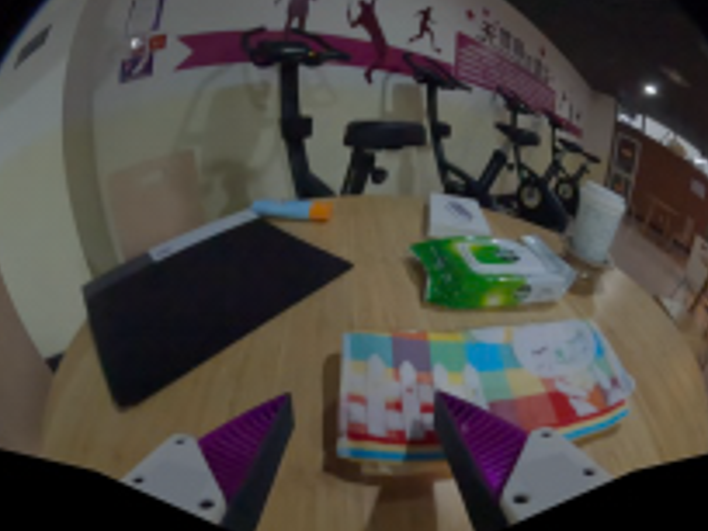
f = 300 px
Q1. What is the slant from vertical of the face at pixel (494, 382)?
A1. 88°

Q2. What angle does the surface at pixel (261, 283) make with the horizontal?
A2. 5°

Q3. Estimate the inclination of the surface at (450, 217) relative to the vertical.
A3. 87°

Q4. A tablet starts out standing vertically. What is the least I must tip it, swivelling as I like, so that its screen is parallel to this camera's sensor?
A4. 31°

